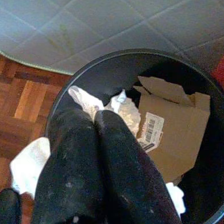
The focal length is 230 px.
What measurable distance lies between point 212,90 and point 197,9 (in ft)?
0.372

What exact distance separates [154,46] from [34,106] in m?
0.381

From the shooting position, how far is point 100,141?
0.228ft

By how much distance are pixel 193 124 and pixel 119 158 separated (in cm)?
34.4

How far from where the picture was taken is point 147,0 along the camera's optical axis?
12.88 inches

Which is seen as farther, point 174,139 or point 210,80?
point 174,139

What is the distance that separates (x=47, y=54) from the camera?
1.814ft

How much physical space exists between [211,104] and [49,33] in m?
0.320

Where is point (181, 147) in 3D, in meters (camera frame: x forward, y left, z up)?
(0.391, -0.111, -0.057)

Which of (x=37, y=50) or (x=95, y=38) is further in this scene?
(x=37, y=50)

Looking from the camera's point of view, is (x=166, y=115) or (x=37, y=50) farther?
(x=37, y=50)

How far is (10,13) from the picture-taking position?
1.367 ft

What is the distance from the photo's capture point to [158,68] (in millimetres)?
382

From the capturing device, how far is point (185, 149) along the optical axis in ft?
1.270

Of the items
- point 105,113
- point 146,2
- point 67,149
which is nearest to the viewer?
point 67,149

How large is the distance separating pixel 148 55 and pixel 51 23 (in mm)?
193

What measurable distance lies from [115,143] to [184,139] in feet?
1.133

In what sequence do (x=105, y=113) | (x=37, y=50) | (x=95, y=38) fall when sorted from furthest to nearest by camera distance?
(x=37, y=50) → (x=95, y=38) → (x=105, y=113)

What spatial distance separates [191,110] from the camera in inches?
15.11

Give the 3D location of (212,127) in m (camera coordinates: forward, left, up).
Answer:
(0.370, -0.152, -0.024)

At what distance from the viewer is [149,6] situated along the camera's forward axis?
0.338 metres

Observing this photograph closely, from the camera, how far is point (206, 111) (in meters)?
0.365

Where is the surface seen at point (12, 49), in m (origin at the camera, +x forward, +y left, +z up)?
(0.584, 0.260, 0.165)
